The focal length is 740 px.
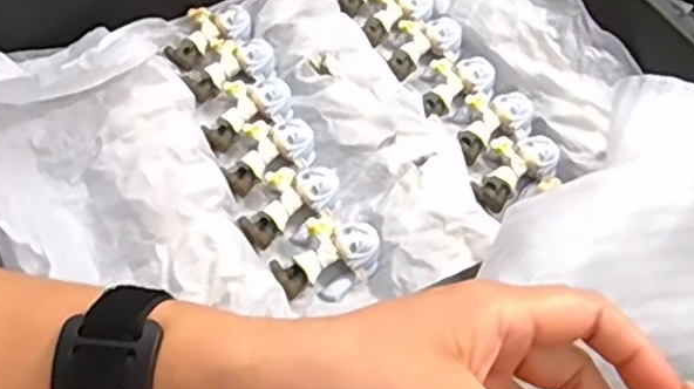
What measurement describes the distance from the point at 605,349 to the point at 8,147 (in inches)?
13.51

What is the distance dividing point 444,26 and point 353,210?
0.154 metres

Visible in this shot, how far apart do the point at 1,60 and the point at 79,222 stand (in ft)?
0.363

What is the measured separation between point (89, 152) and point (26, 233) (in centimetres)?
6.9

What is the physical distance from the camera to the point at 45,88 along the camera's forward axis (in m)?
0.401

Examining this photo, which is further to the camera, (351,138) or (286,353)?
(351,138)

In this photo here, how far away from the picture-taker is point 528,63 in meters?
0.494

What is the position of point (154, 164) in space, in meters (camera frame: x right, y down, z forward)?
(-0.111, -0.017, 0.416)

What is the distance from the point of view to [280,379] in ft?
0.734

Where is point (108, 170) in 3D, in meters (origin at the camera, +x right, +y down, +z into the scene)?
(-0.138, -0.014, 0.418)

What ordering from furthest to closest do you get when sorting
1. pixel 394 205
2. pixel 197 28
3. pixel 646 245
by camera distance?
pixel 197 28
pixel 394 205
pixel 646 245

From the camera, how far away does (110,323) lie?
24.0 centimetres

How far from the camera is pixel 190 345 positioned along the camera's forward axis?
0.769ft

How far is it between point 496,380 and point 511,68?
281 millimetres

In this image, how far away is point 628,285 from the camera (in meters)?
0.322

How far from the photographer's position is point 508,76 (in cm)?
49.6

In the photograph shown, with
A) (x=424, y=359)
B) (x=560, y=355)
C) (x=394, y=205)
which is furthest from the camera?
(x=394, y=205)

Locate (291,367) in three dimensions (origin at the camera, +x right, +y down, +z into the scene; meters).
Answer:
(-0.017, 0.052, 0.225)

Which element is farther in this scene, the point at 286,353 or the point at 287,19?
the point at 287,19

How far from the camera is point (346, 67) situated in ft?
1.548

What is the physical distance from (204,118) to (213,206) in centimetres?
7.7

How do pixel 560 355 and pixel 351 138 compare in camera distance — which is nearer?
pixel 560 355

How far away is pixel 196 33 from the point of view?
0.485m
